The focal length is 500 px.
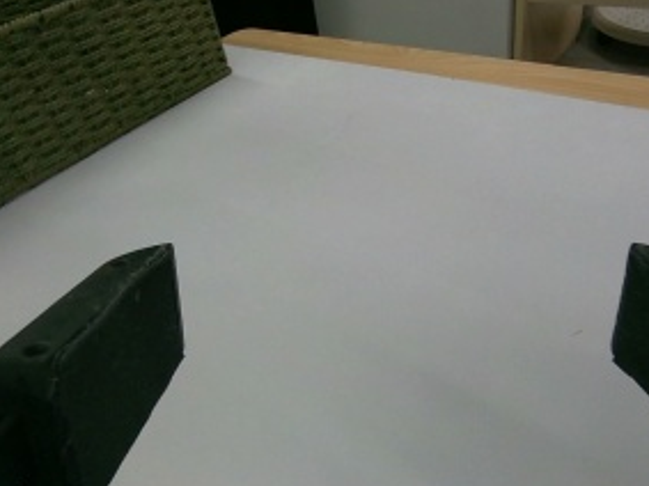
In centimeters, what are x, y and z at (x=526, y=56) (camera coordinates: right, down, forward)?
(60.8, -56.2, 145.2)

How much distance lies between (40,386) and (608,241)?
0.279 m

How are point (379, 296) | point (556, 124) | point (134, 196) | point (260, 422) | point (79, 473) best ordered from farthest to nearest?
point (134, 196)
point (556, 124)
point (379, 296)
point (260, 422)
point (79, 473)

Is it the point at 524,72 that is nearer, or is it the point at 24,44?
the point at 24,44

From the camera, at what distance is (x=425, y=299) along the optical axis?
0.263m

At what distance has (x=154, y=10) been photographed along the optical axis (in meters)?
0.465

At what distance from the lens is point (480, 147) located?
1.168ft

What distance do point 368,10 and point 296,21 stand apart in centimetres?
26.7

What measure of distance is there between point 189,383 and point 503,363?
0.500 ft

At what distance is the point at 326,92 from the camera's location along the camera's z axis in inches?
18.55

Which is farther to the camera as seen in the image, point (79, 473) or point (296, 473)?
point (296, 473)

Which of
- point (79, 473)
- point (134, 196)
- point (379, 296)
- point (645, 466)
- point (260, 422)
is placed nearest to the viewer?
point (79, 473)

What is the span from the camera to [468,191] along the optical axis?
322 millimetres

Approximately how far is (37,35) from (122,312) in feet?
1.376

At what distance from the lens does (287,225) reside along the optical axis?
332 millimetres

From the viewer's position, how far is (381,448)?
0.208 m

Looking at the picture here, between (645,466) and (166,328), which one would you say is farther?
(645,466)

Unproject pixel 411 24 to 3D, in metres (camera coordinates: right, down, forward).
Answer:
(0.277, -0.691, 1.541)

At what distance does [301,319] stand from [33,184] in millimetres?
303

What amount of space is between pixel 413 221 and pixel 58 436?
0.868 feet

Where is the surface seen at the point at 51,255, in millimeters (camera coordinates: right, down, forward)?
(-191, 9, 360)

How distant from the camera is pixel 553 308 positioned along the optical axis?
0.241 m

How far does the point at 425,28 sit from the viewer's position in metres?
1.527
